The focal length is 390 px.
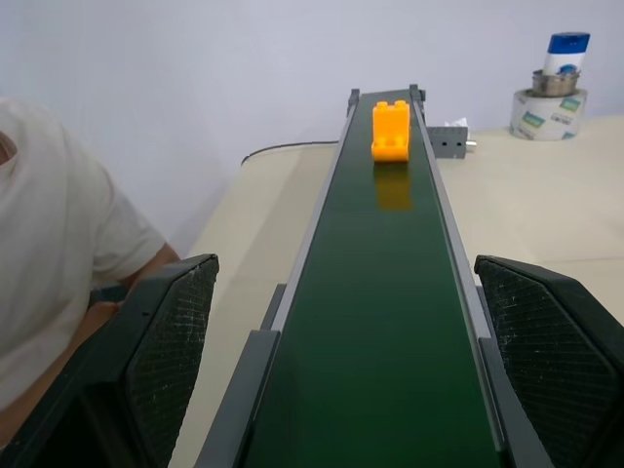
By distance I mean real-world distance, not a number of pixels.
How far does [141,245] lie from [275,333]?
1.752 feet

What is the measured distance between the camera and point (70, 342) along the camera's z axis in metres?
0.545

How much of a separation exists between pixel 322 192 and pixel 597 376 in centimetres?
24.6

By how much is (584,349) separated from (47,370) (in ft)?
2.007

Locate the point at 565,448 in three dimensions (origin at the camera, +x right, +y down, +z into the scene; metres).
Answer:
(0.045, 0.037, 0.068)

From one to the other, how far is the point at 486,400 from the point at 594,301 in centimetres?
7.1

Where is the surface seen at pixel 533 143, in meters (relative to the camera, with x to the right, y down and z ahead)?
(0.322, -0.136, 0.558)

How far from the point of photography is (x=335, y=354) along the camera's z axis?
0.156m

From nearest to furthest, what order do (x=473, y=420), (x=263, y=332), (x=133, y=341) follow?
(x=133, y=341)
(x=473, y=420)
(x=263, y=332)

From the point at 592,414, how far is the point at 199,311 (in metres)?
0.077

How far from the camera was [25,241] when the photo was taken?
1.496ft

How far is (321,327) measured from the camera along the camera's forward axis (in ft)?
0.563

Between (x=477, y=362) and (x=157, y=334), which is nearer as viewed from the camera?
(x=157, y=334)

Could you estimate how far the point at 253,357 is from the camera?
15.4 centimetres

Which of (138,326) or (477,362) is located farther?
(477,362)

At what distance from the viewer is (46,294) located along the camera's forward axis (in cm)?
49.5

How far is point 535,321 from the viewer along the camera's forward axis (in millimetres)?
77

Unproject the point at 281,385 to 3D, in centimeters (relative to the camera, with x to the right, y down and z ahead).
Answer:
(-1.2, 5.6, 14.6)

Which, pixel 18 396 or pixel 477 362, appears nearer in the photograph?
pixel 477 362

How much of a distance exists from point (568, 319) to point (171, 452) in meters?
0.075

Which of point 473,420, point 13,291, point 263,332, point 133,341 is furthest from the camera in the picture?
point 13,291

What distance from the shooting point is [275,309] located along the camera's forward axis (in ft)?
0.614

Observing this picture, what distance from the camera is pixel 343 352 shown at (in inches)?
6.13
